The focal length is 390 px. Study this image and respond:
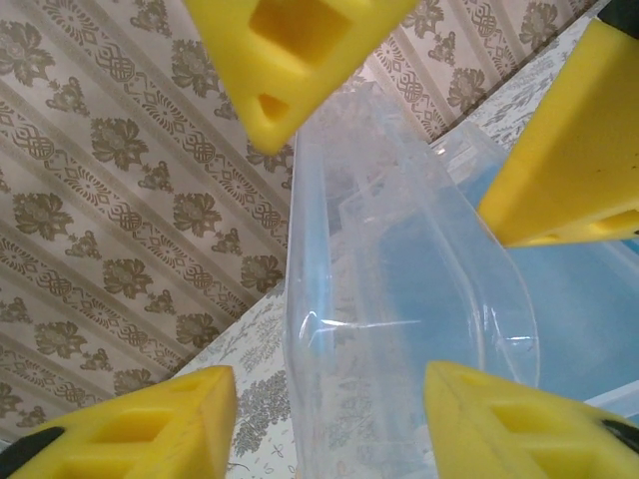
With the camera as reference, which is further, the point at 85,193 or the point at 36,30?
the point at 85,193

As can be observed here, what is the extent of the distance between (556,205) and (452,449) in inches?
2.54

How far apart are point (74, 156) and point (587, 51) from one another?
55.4 cm

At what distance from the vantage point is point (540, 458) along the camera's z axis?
0.058 m

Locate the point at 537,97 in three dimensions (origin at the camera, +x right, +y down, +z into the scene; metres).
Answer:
(0.275, -0.183, 0.493)

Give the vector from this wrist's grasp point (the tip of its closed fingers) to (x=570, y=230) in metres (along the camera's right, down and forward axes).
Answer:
(0.062, -0.037, 0.006)

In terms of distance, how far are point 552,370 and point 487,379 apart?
0.744 feet

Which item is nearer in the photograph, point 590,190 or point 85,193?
point 590,190

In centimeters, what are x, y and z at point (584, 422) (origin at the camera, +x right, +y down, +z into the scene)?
(4.3, 3.0, 6.3)

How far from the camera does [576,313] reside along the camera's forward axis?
0.277m

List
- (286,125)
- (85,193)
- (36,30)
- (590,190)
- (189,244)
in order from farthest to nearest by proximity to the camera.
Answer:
(189,244) → (85,193) → (36,30) → (590,190) → (286,125)

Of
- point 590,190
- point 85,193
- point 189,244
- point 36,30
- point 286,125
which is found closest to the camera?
point 286,125

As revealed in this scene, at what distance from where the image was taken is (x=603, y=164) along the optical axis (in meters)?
0.090

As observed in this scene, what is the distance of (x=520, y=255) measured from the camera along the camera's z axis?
34.3cm

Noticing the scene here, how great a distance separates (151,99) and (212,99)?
2.95 inches

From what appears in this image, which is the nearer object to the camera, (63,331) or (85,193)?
(85,193)

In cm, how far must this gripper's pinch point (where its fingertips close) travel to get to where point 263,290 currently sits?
54.5

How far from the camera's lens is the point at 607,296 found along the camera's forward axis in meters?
0.271

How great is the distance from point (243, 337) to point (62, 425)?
509 mm

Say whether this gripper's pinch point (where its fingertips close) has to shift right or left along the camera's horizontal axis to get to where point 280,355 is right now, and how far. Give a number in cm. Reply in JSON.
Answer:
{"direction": "left", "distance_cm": 5.4}

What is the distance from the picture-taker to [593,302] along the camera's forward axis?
27.5 centimetres

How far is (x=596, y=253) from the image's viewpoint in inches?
11.66

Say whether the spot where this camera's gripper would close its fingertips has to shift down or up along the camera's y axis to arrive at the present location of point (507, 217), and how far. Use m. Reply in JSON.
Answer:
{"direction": "up", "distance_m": 0.041}

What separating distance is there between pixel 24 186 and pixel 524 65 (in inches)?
28.71

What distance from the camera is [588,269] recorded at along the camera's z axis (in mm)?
293

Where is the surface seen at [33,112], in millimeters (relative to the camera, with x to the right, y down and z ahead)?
(-348, -154, 462)

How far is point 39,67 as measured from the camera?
44.8 centimetres
